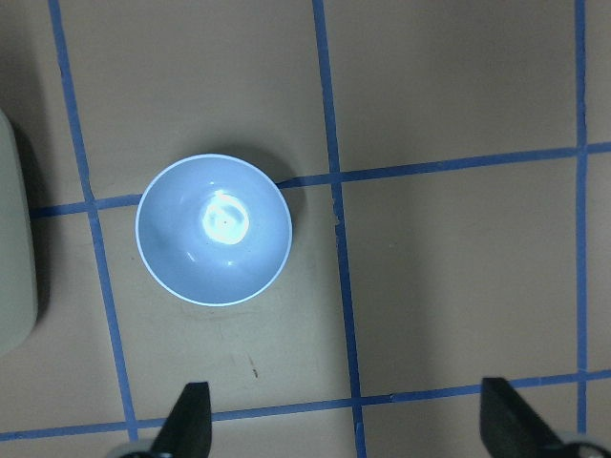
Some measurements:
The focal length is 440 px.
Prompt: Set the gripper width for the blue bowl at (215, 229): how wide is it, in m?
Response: 0.135 metres

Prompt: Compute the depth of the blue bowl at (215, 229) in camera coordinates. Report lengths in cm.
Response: 43.6 centimetres or so.

